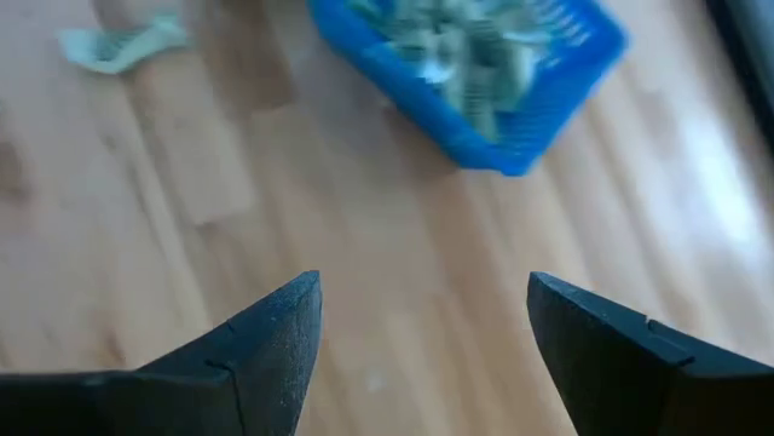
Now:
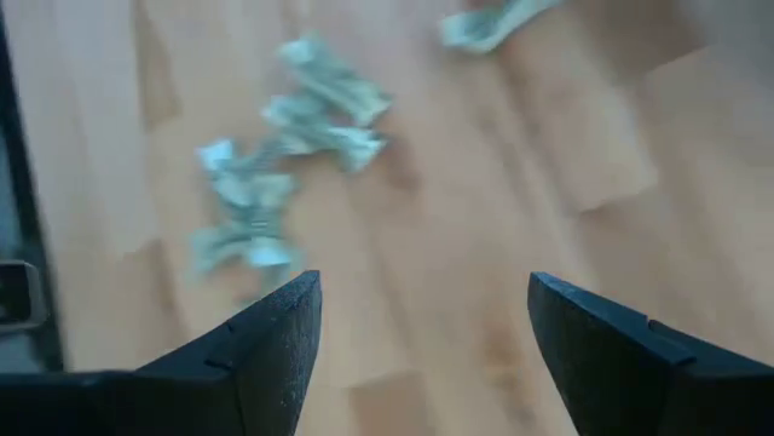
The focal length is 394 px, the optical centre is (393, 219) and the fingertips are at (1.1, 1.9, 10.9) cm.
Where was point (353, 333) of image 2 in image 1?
out of view
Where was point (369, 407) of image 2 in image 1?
out of view
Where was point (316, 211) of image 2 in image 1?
out of view
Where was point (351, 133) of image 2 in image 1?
out of view
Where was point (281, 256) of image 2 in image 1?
out of view
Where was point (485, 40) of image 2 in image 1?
[107, 63]
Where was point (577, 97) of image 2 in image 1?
[197, 126]
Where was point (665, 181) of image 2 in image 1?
[264, 202]
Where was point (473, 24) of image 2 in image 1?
[102, 47]
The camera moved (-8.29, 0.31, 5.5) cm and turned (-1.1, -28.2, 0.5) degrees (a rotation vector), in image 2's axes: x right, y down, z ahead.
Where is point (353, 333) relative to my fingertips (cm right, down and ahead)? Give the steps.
In image 1: out of view, so can't triangulate
Depth by eye ≈ 20.7 cm
Right of the camera = (x − centre x) × depth / focal length = (353 − 393) × 20.7 / 394 = -2.1 cm
Down from the camera = (y − centre y) × depth / focal length = (333 − 219) × 20.7 / 394 = 6.0 cm
Offset = (right, down, depth) − fingertips = (-2.1, 6.0, 20.7) − (1.1, 1.9, 10.9) = (-3.2, 4.1, 9.8) cm
Would the fingertips close on that exact spot? no
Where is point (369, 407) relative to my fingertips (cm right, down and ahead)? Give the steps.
In image 1: out of view, so can't triangulate
Depth by eye ≈ 20.1 cm
Right of the camera = (x − centre x) × depth / focal length = (369 − 393) × 20.1 / 394 = -1.2 cm
Down from the camera = (y − centre y) × depth / focal length = (407 − 219) × 20.1 / 394 = 9.6 cm
Offset = (right, down, depth) − fingertips = (-1.2, 9.6, 20.1) − (1.1, 1.9, 10.9) = (-2.3, 7.7, 9.2) cm
Would the fingertips close on that exact spot? no
